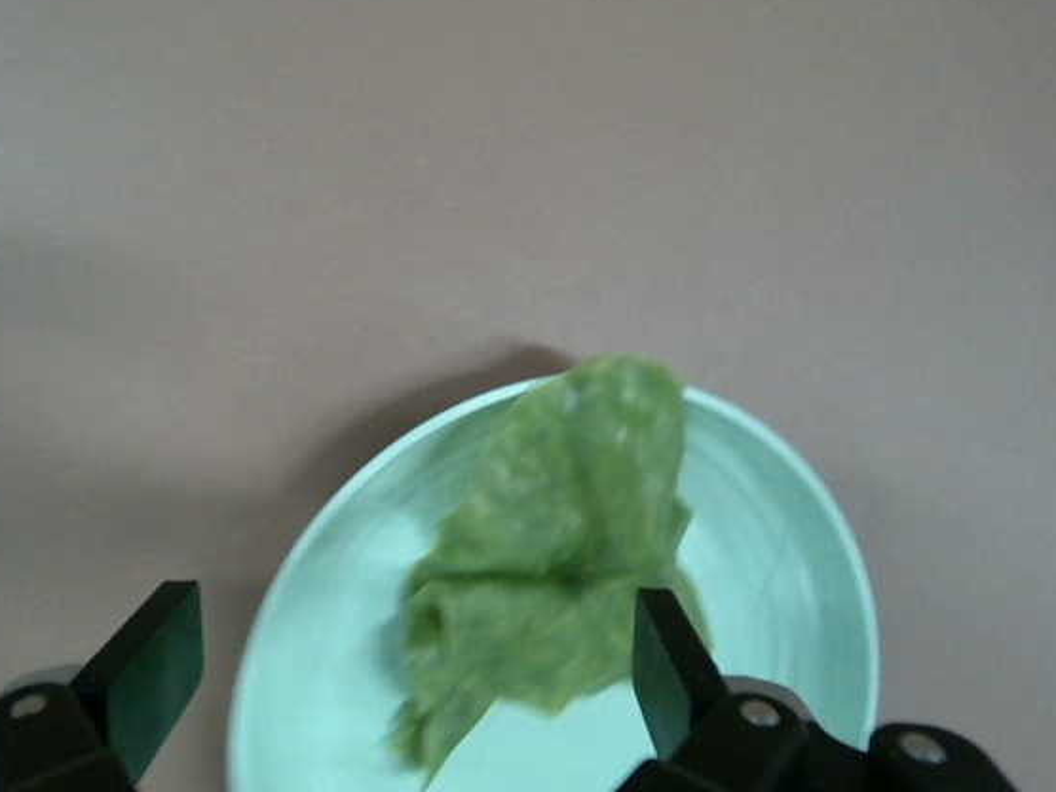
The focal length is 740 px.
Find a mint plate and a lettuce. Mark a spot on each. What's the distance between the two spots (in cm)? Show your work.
Mint plate: at (783, 525), depth: about 21.9 cm
Lettuce: at (566, 525), depth: about 19.4 cm
Offset in the image plane: about 6.9 cm
Depth offset = 21.9 - 19.4 = 2.5 cm
Straight-line distance = sqrt(offset in the image plane^2 + depth offset^2) = sqrt(6.9^2 + 2.5^2) = 7.3 cm
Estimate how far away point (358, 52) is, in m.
0.215
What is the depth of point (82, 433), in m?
0.203
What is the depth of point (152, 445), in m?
0.207
